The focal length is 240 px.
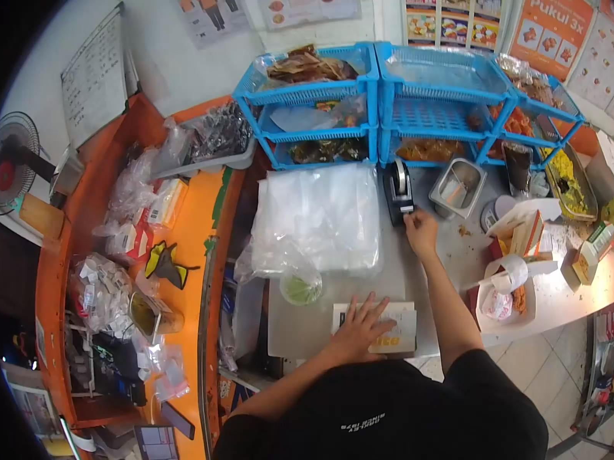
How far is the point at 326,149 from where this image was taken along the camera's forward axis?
691 millimetres

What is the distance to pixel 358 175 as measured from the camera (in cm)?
59.3

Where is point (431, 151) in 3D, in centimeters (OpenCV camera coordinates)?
(37.0, -24.5, 61.5)

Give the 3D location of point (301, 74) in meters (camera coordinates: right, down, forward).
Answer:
(-0.024, -0.329, 0.423)

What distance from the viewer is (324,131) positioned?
537 mm

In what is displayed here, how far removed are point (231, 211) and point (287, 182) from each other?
0.27 metres

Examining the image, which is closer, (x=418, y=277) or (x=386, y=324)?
(x=386, y=324)

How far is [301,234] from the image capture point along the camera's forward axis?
23.81 inches

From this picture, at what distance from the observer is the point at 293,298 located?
19.15 inches

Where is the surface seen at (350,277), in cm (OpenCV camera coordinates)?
(10.0, 11.2, 53.8)

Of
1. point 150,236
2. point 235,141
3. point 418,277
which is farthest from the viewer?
point 150,236

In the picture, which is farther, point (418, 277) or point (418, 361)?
point (418, 361)

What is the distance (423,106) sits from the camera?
1.754 feet

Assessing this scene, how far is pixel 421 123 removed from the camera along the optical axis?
53.4 centimetres

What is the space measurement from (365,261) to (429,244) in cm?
14.9

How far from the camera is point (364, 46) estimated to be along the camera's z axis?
1.402 ft

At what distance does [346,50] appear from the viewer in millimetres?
457

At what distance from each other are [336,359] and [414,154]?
59.3cm

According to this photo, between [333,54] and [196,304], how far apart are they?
792 millimetres

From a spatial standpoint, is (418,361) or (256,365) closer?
(418,361)

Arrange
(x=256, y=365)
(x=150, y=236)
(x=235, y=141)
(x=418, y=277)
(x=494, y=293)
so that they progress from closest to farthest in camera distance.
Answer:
(x=494, y=293) → (x=418, y=277) → (x=235, y=141) → (x=150, y=236) → (x=256, y=365)

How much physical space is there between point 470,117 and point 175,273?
1.00 m

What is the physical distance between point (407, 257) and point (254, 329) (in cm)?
110.6
